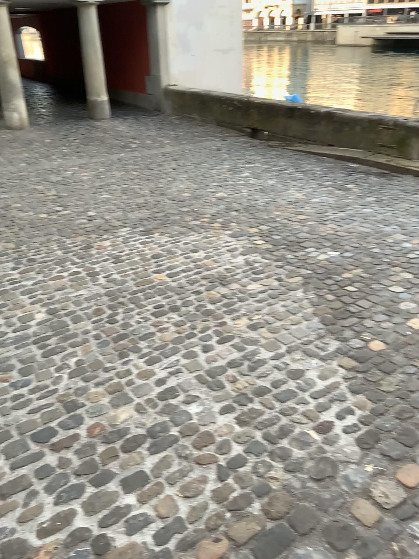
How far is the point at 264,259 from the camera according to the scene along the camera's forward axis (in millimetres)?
3590

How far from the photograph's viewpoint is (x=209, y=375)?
7.60ft

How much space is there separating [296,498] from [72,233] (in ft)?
10.0

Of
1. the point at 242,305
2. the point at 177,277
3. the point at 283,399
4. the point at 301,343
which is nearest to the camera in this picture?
the point at 283,399

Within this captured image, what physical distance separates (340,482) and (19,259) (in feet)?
9.21

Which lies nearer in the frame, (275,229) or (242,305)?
(242,305)

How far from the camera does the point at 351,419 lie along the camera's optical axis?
204cm

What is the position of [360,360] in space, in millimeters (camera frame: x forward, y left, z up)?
(2436, -783, -431)

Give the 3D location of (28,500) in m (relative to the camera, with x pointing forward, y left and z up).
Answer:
(1.70, 0.66, -0.81)

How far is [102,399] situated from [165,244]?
6.19 feet

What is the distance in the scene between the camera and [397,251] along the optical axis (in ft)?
12.3

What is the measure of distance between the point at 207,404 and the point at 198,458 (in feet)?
1.05

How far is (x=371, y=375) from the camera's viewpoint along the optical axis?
91.3 inches

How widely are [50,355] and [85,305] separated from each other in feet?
1.76

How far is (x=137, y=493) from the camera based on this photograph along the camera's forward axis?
1.71 meters

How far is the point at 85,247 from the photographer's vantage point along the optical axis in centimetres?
380

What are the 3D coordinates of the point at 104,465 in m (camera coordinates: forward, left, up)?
(1.83, 0.41, -0.74)

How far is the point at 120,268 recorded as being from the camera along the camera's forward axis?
135 inches

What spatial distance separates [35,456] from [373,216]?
3733 mm

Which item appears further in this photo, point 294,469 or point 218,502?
point 294,469

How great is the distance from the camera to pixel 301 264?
352 centimetres

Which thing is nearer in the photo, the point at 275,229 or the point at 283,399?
the point at 283,399

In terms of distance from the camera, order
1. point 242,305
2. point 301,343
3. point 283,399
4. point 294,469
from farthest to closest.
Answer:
point 242,305, point 301,343, point 283,399, point 294,469
